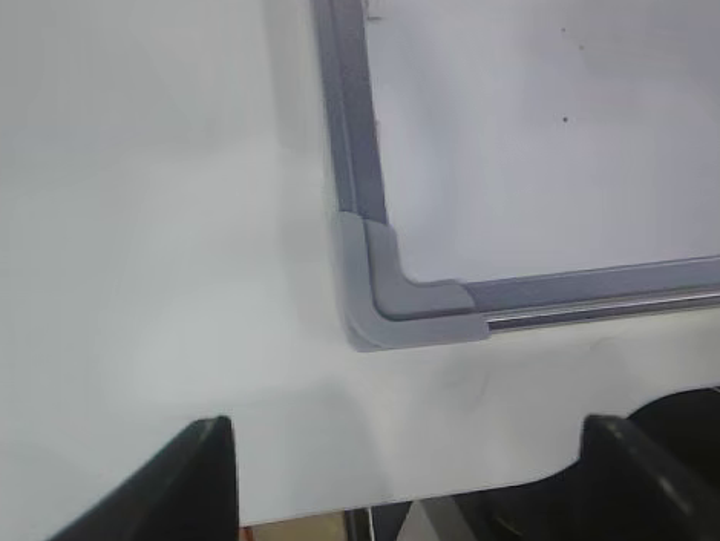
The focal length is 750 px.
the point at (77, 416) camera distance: 9.9 inches.
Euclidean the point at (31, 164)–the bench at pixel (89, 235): 1.2 inches.
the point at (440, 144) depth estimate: 10.1 inches.
